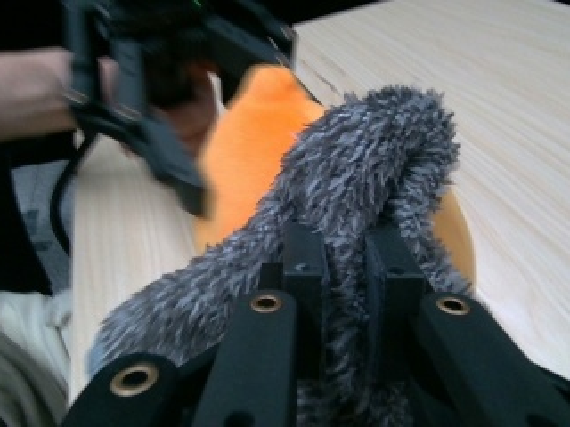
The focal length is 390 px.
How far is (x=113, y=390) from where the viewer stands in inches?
2.16

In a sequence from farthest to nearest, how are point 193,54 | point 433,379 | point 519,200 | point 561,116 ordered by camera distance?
point 561,116, point 519,200, point 193,54, point 433,379

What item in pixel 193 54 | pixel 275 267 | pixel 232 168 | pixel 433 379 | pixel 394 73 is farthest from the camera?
pixel 394 73

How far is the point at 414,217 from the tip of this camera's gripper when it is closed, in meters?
0.028

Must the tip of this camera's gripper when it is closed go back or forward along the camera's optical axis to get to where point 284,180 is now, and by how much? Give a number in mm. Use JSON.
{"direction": "back", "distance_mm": 18}

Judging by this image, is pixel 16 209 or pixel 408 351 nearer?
pixel 408 351

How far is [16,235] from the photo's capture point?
1.460 feet

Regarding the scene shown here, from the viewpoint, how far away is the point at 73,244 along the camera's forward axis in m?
0.289

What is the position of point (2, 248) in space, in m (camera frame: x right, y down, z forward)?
(-0.314, 0.039, 0.438)

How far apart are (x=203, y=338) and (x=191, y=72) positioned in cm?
17.2

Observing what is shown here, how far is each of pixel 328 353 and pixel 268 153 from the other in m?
0.073

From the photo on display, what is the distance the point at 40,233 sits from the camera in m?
1.353

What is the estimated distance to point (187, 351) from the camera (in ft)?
0.294

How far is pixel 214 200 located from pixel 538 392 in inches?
4.65

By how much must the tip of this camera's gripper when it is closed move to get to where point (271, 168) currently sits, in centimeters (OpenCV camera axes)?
(-1.7, -2.2, 2.1)

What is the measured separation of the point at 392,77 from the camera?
401mm

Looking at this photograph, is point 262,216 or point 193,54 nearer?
point 262,216

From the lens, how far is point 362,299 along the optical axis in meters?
0.083

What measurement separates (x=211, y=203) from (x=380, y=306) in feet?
0.293

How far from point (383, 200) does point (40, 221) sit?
158.6 centimetres

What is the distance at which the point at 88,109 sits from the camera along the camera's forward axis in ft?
0.517

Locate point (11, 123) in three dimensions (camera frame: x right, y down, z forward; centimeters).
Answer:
(-21.3, -7.0, 30.7)

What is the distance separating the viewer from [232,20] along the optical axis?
198 mm

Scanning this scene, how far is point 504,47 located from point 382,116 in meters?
0.424

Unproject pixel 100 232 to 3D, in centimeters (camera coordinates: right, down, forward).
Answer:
(-13.9, 1.4, 29.5)

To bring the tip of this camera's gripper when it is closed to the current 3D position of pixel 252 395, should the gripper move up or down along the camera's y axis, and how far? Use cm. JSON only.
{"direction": "down", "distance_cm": 1.7}

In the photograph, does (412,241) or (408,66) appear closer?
(412,241)
